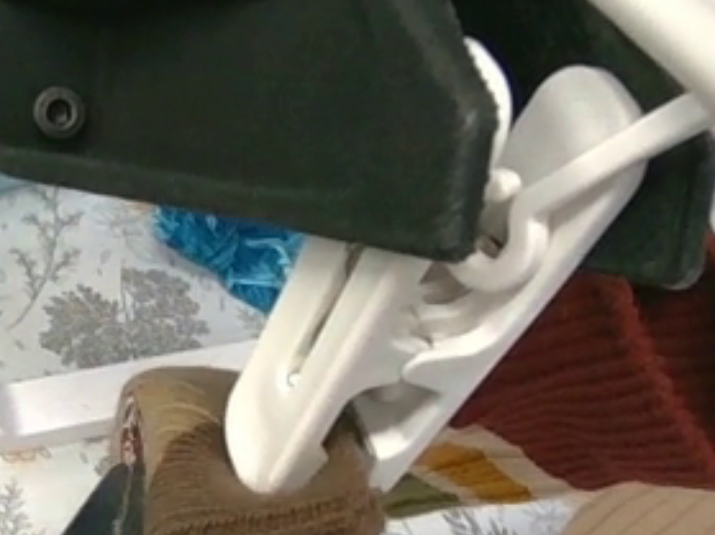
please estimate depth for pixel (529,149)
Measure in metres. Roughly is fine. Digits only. 0.11
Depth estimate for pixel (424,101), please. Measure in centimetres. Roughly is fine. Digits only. 10
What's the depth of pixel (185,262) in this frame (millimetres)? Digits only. 617
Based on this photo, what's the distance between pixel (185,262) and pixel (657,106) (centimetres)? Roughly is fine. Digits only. 53
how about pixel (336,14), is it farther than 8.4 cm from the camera Yes.
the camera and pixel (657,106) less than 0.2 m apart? Yes.
